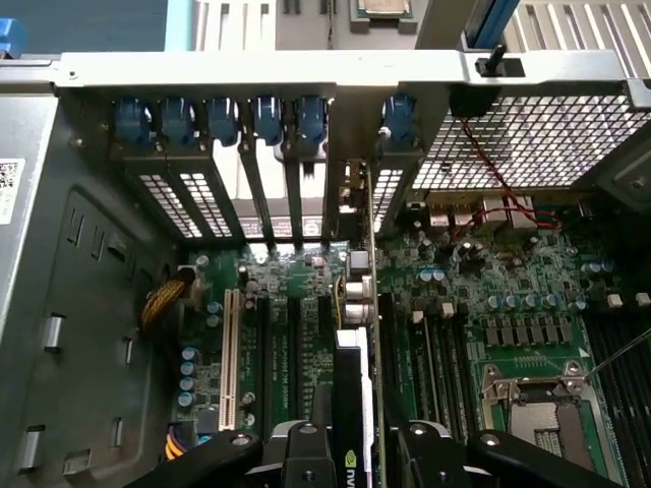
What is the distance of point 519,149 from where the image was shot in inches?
8.96

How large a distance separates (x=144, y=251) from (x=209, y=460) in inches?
6.62

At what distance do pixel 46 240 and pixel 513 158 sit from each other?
23.7cm

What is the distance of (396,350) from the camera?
0.262 metres

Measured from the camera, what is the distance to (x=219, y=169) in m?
0.201

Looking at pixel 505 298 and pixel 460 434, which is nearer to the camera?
pixel 460 434

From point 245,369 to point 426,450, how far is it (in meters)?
0.186

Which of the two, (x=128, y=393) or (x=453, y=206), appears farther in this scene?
(x=453, y=206)

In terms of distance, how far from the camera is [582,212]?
279 mm

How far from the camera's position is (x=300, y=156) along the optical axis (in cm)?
19.6

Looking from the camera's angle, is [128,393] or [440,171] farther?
[440,171]

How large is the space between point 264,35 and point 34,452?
15.14 inches

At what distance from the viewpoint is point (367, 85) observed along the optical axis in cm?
15.4

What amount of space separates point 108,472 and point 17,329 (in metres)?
0.092

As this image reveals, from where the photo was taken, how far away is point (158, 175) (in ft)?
0.654

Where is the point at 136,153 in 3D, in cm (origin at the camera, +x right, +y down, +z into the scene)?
(-8.8, -4.5, 18.6)

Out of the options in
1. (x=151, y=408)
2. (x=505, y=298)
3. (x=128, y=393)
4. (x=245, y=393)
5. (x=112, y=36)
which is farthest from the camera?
(x=112, y=36)

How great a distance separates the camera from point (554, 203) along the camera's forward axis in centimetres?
28.9

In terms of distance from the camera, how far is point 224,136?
0.601 ft

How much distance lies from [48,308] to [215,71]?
107 millimetres

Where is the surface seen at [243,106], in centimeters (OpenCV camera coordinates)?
(-3.7, -6.6, 18.3)

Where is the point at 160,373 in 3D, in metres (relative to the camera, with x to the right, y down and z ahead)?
(-0.100, 0.076, 0.242)

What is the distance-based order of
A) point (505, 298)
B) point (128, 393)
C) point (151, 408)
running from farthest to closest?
point (505, 298)
point (151, 408)
point (128, 393)
